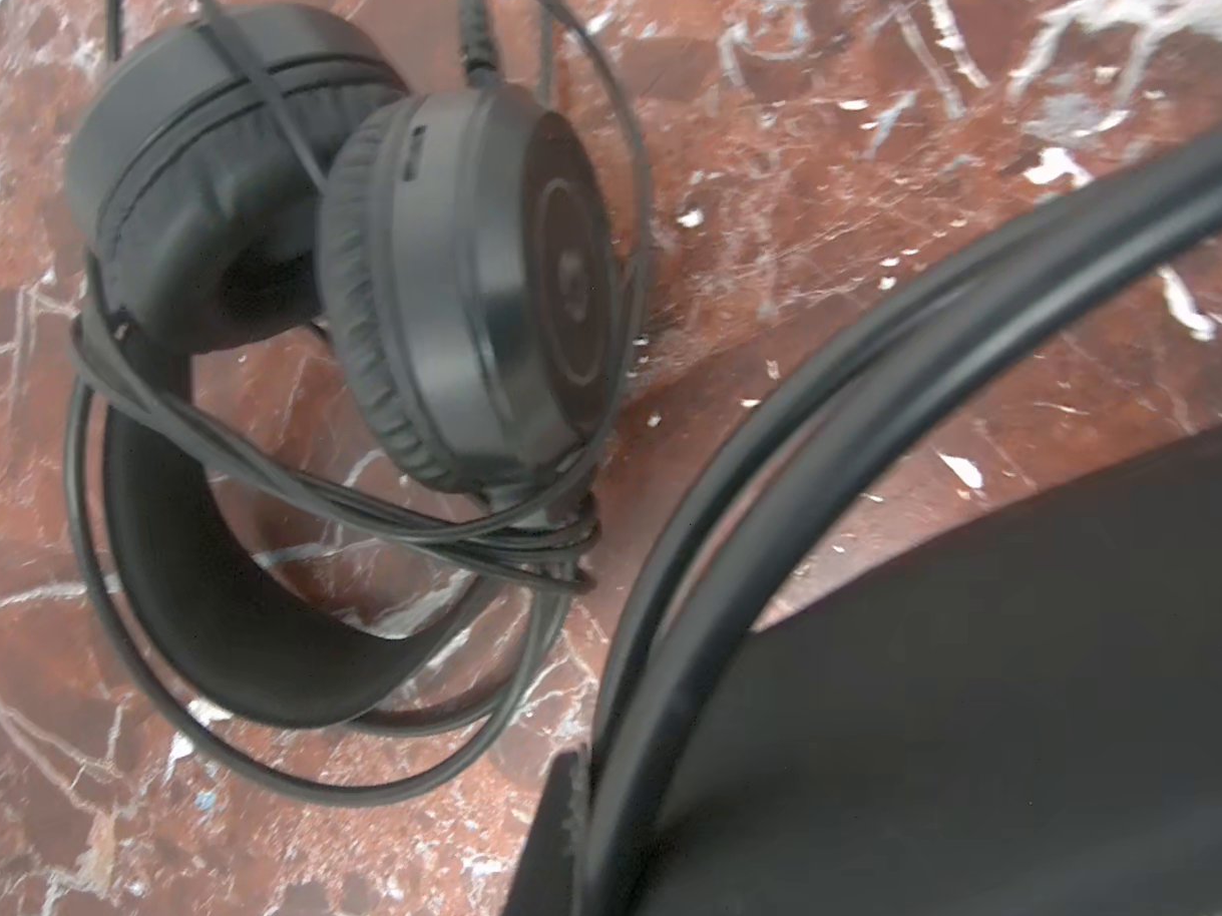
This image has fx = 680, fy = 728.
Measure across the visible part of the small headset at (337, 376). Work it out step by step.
Real size ≈ 15.6 cm
Edges: (71, 349), (618, 406)
Size in pixels = √((618 − 71)² + (406 − 349)²) = 550 px
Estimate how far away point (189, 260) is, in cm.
16.9
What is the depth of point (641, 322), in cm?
22.9
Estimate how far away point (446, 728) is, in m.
0.247
